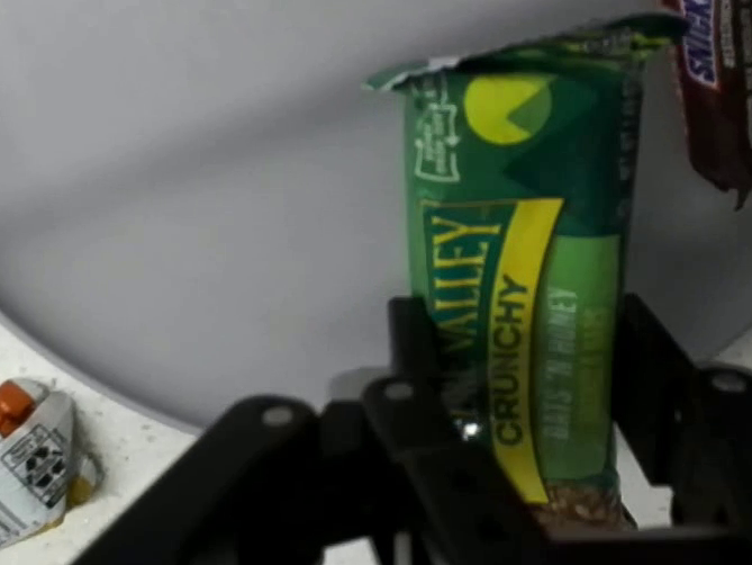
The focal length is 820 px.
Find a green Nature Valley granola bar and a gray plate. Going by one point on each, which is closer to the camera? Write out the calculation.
Green Nature Valley granola bar: pixel (522, 114), depth ~ 14.3 cm
Gray plate: pixel (107, 32), depth ~ 20.1 cm
Compare the depths: 14.3 < 20.1
Answer: green Nature Valley granola bar
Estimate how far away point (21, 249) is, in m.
0.22
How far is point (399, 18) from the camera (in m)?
0.20
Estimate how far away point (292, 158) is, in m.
0.21
